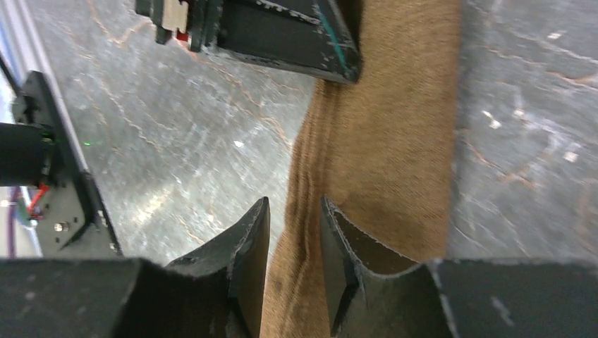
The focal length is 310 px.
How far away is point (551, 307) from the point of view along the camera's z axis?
0.031 meters

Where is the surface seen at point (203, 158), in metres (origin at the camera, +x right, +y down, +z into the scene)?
(-0.071, -0.008, 0.229)

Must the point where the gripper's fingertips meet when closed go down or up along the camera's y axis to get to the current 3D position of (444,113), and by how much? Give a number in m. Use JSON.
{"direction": "up", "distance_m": 0.042}

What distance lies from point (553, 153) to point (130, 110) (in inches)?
11.80

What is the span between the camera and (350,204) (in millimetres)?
161

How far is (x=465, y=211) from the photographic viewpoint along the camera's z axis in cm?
14.7

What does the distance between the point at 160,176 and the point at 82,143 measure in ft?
0.404

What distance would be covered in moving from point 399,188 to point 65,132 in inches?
13.60

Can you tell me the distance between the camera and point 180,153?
240 millimetres

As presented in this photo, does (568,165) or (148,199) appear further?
(148,199)

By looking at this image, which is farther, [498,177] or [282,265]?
[282,265]

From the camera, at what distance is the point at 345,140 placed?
16.4 centimetres

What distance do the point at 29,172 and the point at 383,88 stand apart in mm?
338

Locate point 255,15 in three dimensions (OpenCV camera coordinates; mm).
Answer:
(-17, -62, 122)

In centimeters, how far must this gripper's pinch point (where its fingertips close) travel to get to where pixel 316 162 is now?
3.1

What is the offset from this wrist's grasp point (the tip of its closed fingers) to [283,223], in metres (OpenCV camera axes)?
(-0.007, 0.017, 0.044)

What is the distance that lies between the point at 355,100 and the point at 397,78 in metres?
0.024

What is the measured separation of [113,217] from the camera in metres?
0.280

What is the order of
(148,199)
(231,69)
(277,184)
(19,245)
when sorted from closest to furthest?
(277,184) → (231,69) → (148,199) → (19,245)

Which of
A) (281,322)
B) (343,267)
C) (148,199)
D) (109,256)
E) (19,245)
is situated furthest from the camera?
(19,245)

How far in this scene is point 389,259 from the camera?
0.076 metres

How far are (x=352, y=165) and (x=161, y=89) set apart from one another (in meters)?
0.180

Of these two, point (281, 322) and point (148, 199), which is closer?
point (281, 322)

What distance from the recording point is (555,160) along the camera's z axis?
0.131 meters

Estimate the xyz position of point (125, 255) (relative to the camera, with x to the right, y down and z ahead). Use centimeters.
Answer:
(-15.4, 7.6, 27.1)

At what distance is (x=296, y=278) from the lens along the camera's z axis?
0.561 ft

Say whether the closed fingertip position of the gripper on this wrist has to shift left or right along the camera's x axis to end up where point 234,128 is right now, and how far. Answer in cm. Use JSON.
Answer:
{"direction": "left", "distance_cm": 4.3}
